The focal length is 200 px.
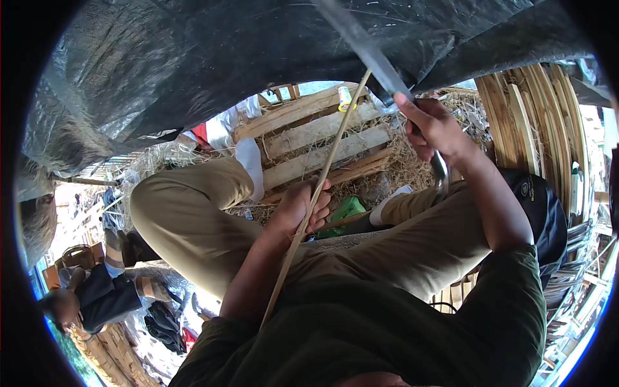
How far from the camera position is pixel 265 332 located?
0.724ft

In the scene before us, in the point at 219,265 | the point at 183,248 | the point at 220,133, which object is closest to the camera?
the point at 183,248

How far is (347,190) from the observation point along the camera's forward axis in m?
1.089

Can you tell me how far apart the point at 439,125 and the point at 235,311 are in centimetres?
43.3

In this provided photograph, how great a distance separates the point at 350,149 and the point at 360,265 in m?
0.496

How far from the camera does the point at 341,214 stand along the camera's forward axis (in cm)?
102.5

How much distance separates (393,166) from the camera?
44.18 inches

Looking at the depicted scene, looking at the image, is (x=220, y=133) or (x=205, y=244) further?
(x=220, y=133)

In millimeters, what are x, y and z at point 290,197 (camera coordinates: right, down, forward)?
(-51, 10, 315)

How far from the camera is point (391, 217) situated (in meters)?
0.642

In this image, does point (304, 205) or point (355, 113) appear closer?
point (304, 205)

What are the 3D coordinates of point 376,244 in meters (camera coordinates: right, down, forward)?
(0.126, 0.123, 0.439)

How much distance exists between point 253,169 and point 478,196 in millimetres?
697

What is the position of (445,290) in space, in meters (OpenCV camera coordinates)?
(0.402, 0.322, 0.494)

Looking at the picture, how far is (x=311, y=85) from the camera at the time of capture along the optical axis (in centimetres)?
125.3

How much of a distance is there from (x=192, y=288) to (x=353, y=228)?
0.781m

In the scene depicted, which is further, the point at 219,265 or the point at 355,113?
the point at 355,113

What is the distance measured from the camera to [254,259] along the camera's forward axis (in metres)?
0.306

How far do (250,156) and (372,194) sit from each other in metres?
0.686

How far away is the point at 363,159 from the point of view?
2.764ft

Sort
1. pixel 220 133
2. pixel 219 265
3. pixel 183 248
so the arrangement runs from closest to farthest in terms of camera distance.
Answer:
pixel 183 248 < pixel 219 265 < pixel 220 133

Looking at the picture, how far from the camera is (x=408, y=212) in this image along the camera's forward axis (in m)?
0.561

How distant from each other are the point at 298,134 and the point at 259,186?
26.8cm
